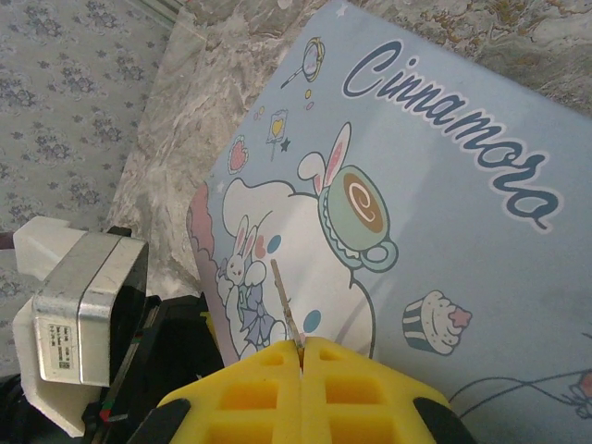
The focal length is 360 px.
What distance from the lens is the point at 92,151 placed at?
23.57 inches

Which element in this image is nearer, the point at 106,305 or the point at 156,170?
the point at 106,305

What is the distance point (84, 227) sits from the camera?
60.7 cm

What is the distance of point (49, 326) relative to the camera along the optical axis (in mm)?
107

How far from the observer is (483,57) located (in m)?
0.167

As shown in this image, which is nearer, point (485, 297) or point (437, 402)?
point (437, 402)

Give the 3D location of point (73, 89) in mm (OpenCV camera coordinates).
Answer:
(-356, -210, 567)

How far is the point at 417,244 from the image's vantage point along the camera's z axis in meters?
0.105

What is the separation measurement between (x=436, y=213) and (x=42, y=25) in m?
0.662

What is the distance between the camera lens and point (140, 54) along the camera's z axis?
0.617m

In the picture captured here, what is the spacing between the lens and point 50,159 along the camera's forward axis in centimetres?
56.3

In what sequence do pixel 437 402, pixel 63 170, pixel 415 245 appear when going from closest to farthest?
1. pixel 437 402
2. pixel 415 245
3. pixel 63 170

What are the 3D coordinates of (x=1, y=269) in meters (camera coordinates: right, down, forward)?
(-0.438, 0.071, 0.528)

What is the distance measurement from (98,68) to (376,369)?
675mm

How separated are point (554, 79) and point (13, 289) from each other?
0.683m

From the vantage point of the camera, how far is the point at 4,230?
21.11 inches

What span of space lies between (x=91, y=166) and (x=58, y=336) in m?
0.578
